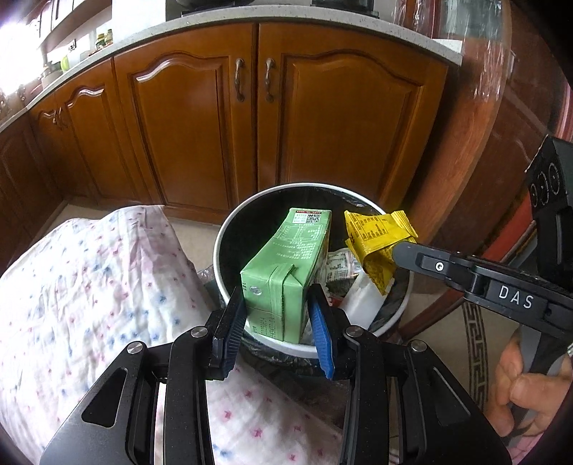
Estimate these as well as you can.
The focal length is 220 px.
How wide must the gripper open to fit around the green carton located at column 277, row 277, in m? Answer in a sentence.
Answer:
The estimated width of the green carton located at column 277, row 277 is 0.032 m.
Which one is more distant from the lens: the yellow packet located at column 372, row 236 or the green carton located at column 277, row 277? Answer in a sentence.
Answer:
Of the yellow packet located at column 372, row 236 and the green carton located at column 277, row 277, the more distant from the viewpoint is the yellow packet.
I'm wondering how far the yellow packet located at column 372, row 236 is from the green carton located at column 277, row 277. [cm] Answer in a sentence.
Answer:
From the green carton located at column 277, row 277 to the yellow packet located at column 372, row 236 it is 8.9 cm.
